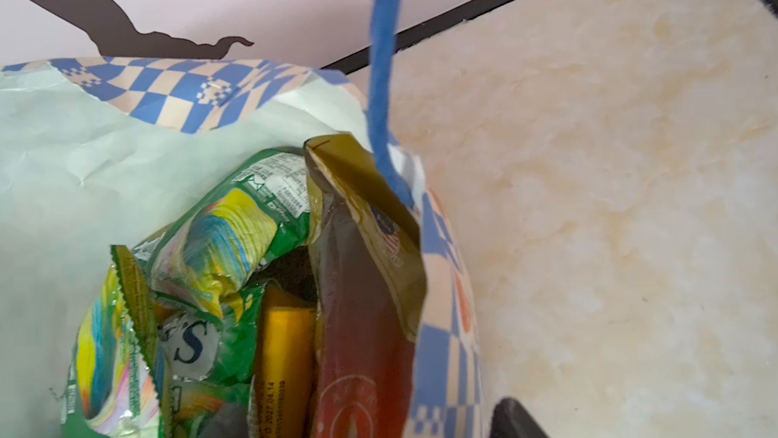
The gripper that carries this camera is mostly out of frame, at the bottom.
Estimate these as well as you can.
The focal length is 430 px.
**If the gripper were to line up with the bag at <22, 176>, would it shift left or right?**
left

**Find the depth of the bag at <22, 176>. Answer in centimetres. Digits only.**
23.8

